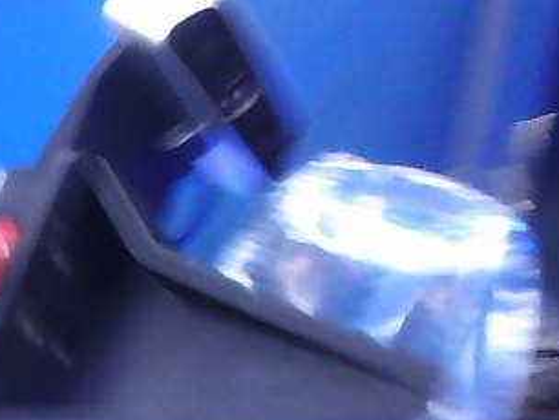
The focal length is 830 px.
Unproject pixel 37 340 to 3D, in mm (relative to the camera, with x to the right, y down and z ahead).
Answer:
(-47, 25, 160)

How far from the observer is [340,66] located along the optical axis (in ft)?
2.657

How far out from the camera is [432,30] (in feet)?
2.758

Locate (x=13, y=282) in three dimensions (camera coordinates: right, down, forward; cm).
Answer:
(-5.0, 1.4, 15.5)

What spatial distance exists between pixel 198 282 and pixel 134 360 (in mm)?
21

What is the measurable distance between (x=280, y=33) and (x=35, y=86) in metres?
0.228

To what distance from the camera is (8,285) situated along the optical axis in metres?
0.155

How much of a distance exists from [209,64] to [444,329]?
10.4cm

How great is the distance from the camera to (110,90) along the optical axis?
20.5 centimetres

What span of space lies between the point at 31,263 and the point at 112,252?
2.5 cm

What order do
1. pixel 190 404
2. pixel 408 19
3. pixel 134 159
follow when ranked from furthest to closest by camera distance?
pixel 408 19 → pixel 134 159 → pixel 190 404

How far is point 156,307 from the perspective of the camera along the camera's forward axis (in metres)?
0.173

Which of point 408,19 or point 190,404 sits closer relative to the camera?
point 190,404

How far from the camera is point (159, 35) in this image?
0.207 meters

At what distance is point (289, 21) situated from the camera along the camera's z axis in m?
0.752

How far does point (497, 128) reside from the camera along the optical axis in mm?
905

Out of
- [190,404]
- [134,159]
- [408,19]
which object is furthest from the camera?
[408,19]

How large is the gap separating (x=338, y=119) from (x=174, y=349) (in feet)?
2.282

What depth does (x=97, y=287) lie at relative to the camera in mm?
176

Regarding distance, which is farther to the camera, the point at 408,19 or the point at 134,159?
the point at 408,19

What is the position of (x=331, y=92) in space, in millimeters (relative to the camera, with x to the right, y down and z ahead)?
(51, -117, 822)

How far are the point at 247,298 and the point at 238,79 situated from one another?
8.6cm
